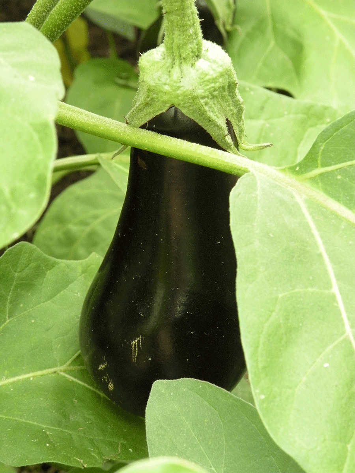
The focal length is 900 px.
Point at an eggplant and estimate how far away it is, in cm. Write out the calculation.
Position in the image: (165, 279)
Edge pixels: (143, 414), (188, 118)
Size in the image = sqrt((188 - 143)**2 + (414 - 118)**2) = 299 px
True size ~ 16.9 cm
Distance = focal length * true size / size in the image = 900 * 16.9 / 299 = 50.9 cm
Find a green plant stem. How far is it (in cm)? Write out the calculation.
Position in the image: (149, 140)
Edge pixels: (58, 113), (247, 168)
Size in the image = sqrt((247 - 58)**2 + (168 - 113)**2) = 197 px
True size ~ 10.0 cm
Distance = focal length * true size / size in the image = 900 * 10.0 / 197 = 45.7 cm
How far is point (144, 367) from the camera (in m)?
0.52
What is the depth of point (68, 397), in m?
0.57
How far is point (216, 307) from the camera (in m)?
0.51
